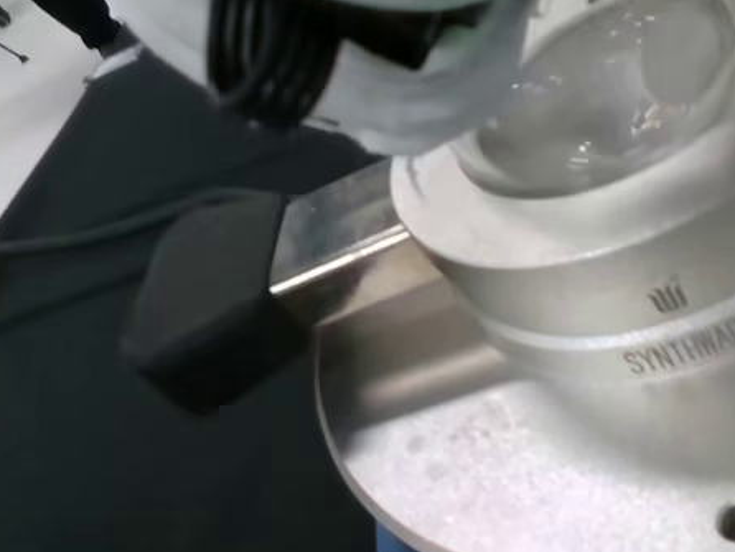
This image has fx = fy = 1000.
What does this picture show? A close-up of silvery metal lab-style equipment with a round base, a glass piece on top and a black block attached at the side, over a dark surface.
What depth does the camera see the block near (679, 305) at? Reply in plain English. Depth: 136 mm.
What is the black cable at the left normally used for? Carrying power or signals
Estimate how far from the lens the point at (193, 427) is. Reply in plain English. Estimated at 355 mm.
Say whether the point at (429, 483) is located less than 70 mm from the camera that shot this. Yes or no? no
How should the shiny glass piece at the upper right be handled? Grip it gently and avoid knocking it against the metal, since glass can crack or chip.
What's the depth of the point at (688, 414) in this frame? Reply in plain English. Somewhere near 139 mm.
